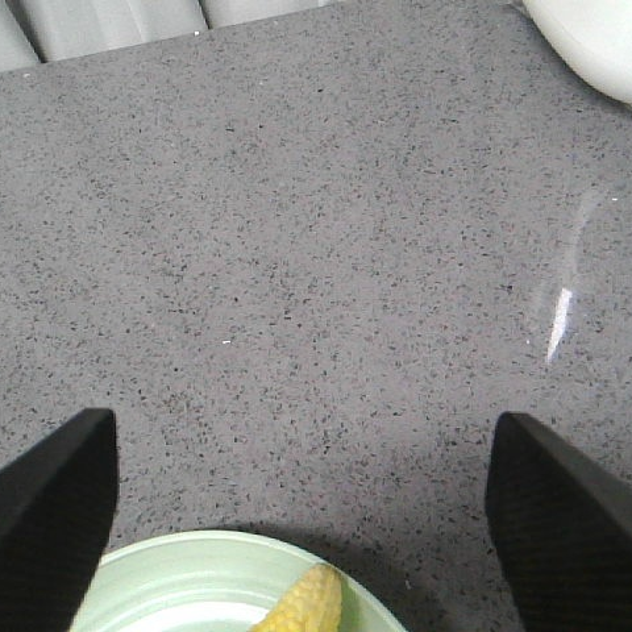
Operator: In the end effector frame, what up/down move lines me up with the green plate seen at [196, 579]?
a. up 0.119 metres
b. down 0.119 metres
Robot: b. down 0.119 metres
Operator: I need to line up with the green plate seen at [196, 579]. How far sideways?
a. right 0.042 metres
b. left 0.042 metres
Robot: b. left 0.042 metres
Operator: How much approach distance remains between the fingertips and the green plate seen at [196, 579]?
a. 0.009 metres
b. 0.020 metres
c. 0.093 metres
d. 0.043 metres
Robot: c. 0.093 metres
